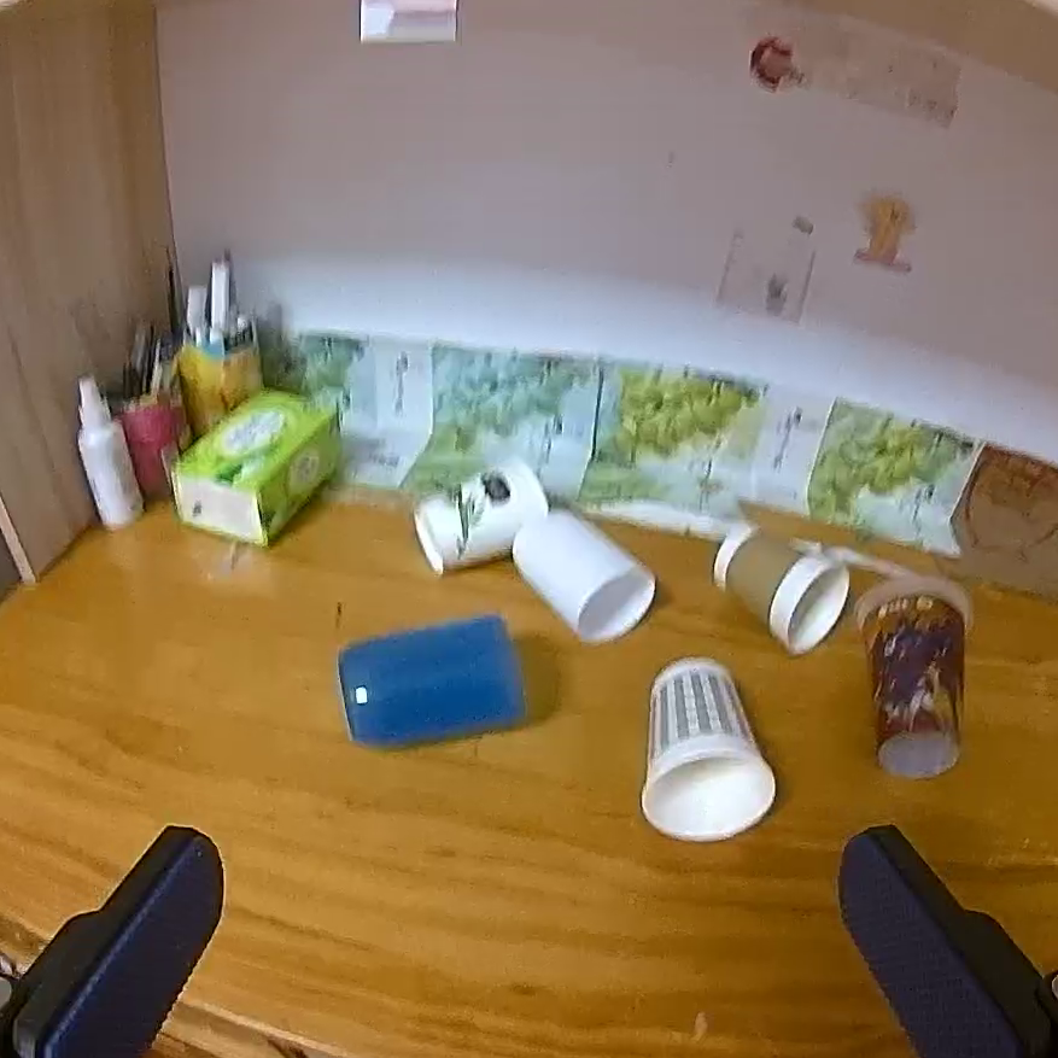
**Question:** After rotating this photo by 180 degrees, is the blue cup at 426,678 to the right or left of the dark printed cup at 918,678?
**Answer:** Right

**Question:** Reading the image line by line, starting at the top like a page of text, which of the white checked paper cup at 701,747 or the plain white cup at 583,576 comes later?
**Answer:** The white checked paper cup

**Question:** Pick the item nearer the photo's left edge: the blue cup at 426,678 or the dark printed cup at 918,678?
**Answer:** The blue cup

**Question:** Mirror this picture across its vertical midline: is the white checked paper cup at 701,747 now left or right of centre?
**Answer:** Left

